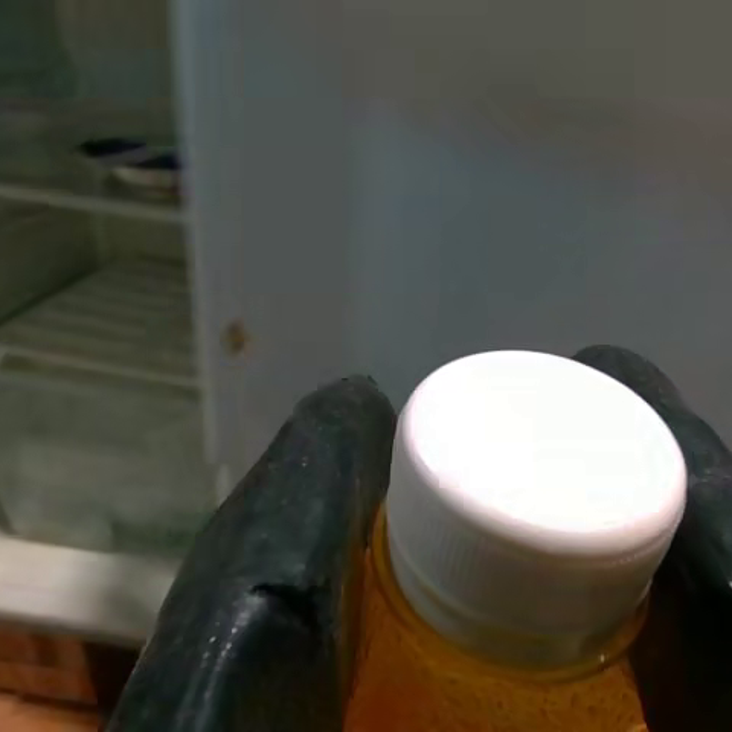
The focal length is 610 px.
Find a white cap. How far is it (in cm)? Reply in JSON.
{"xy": [539, 488], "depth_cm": 5.7}
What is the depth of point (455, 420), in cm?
6.3
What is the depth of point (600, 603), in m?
0.057
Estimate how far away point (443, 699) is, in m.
0.062
